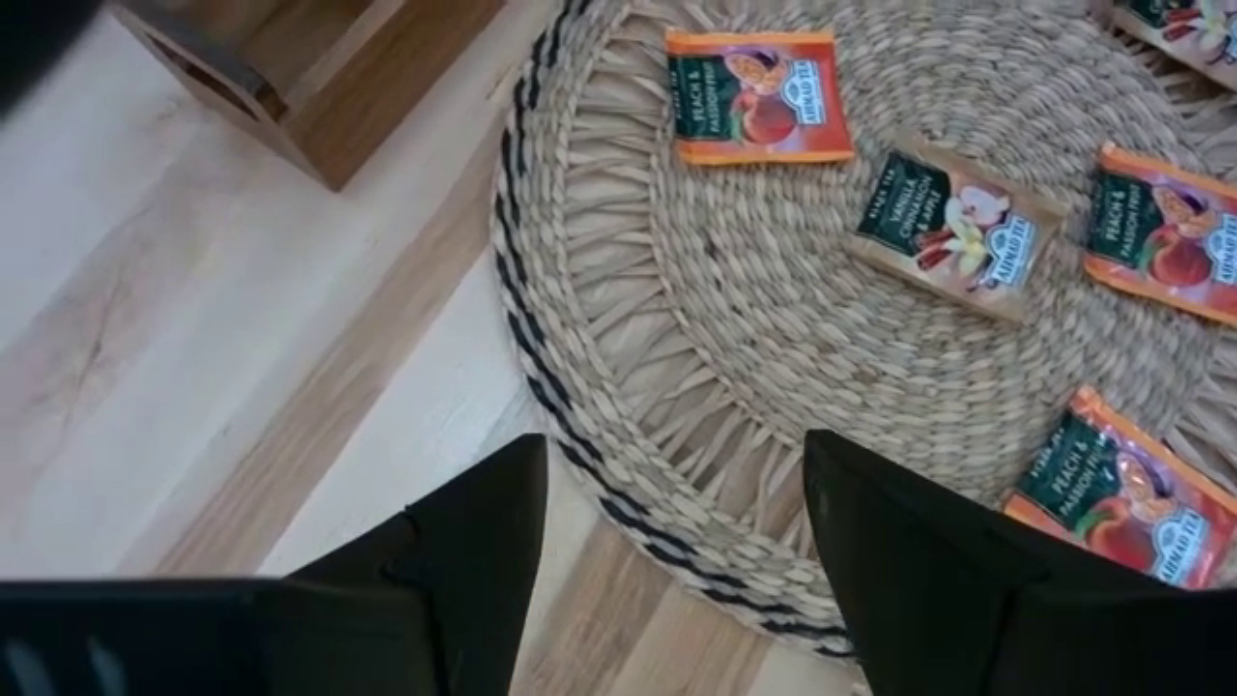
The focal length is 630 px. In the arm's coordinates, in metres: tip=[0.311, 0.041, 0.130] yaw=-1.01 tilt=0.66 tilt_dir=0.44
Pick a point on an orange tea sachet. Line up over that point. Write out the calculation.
Orange tea sachet: pixel (754, 80)
Spot straight below the gripper: (620, 511)
Offset right in the image ≈ 0.055 m
Offset up in the image ≈ 0.177 m
Image right, in the arm's axes = (cos(yaw), sin(yaw)) = (cos(-1.01), sin(-1.01)) = (0.532, -0.847)
Image up, in the arm's axes = (-sin(yaw), cos(yaw)) = (0.847, 0.532)
Move = offset right × image right + offset up × image up = 0.055 × (0.532, -0.847) + 0.177 × (0.847, 0.532) = (0.179, 0.048) m
Target = tip + move = (0.311, 0.041) + (0.179, 0.048) = (0.490, 0.089) m
Length of the move = √(0.179² + 0.048²) = 0.185 m
Lined up before the move (within 0.02 m)? 0.185 ≥ 0.02, so no
